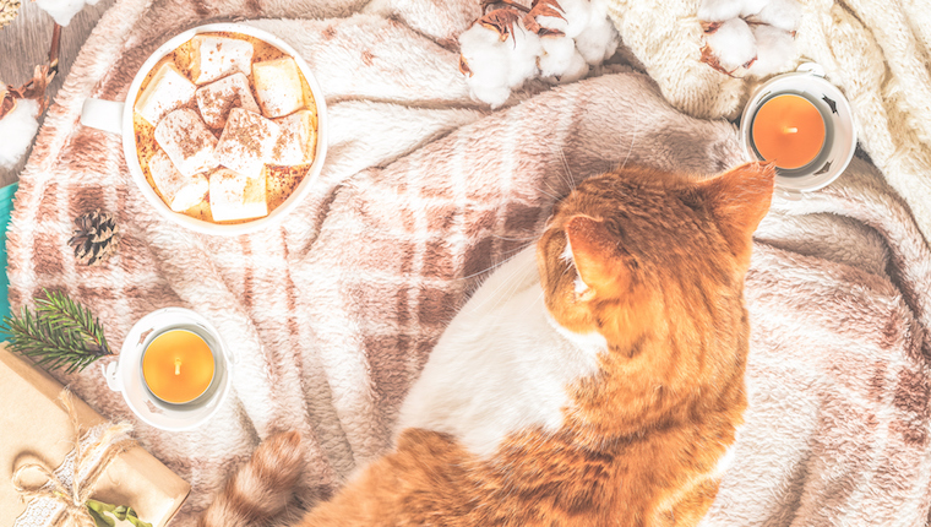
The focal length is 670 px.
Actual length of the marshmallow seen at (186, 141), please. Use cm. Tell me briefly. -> It measures roughly 3.2 cm.
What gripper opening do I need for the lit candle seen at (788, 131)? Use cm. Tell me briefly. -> Something like 3.8 cm.
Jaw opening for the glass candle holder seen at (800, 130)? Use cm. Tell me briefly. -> About 6.2 cm.
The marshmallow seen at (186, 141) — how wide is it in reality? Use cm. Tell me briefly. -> My estimate is 2.3 cm.
